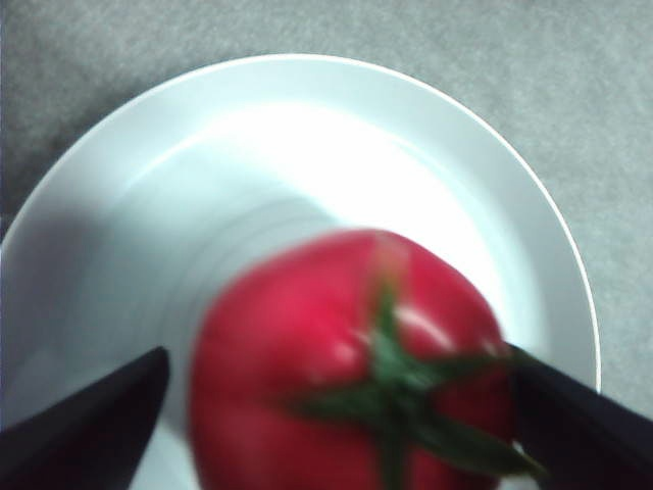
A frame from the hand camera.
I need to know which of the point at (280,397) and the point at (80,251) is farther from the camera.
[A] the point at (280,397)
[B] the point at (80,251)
[B] the point at (80,251)
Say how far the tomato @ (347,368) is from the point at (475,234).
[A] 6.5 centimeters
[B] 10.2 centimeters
[B] 10.2 centimeters
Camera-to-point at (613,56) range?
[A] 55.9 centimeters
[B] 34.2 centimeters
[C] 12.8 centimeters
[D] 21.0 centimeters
[D] 21.0 centimeters
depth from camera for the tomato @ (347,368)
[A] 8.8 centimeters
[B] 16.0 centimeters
[A] 8.8 centimeters
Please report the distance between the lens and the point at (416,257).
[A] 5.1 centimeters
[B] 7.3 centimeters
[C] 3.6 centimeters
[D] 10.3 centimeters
[D] 10.3 centimeters
